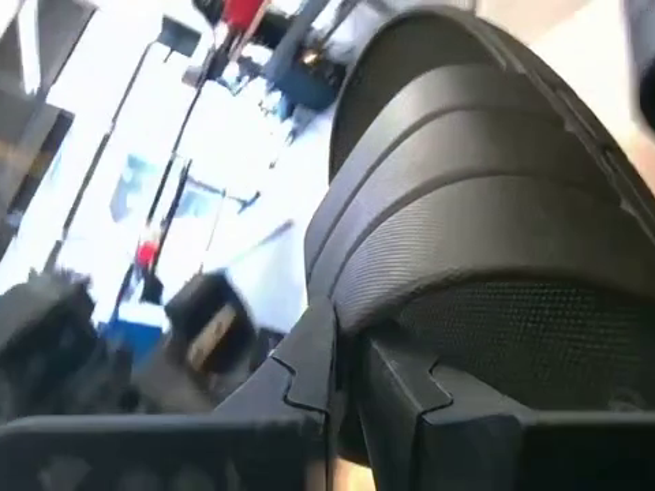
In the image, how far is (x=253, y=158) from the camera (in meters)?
4.11

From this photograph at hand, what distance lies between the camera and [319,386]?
0.07 meters

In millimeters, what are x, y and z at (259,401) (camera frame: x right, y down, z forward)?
(-9, 22, 61)

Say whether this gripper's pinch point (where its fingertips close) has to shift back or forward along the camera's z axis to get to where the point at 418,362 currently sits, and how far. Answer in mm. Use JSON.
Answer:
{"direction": "back", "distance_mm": 36}

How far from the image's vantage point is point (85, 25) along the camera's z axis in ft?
12.54

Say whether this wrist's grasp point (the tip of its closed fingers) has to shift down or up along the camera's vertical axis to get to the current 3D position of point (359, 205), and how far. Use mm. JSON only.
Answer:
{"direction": "up", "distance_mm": 28}

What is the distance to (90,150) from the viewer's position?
3.80 m

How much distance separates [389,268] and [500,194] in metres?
0.03

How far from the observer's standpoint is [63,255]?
3688 millimetres

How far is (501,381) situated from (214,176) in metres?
4.08

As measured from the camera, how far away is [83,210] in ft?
12.30

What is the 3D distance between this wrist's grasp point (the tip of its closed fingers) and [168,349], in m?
0.16

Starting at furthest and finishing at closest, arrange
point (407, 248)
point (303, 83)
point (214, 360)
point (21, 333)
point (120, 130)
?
point (120, 130)
point (303, 83)
point (214, 360)
point (21, 333)
point (407, 248)

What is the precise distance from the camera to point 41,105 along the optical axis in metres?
3.69

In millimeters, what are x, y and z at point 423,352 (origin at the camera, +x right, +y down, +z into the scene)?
(16, 18, 77)

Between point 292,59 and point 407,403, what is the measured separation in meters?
3.41

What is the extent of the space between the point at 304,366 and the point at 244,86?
3827 mm

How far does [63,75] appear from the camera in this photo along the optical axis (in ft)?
12.31

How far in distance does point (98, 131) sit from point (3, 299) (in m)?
4.18

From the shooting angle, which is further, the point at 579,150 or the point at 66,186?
the point at 66,186

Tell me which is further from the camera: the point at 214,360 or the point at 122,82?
the point at 122,82

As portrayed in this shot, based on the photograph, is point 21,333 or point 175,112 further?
point 175,112

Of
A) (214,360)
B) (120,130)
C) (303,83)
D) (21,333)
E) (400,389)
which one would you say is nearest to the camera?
(400,389)

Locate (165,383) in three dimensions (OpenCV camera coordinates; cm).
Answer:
(-8.3, 7.1, 22.4)

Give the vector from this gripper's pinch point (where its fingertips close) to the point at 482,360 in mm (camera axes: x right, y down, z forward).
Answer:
(37, 14, 18)

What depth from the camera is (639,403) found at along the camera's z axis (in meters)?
0.11

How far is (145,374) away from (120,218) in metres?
4.00
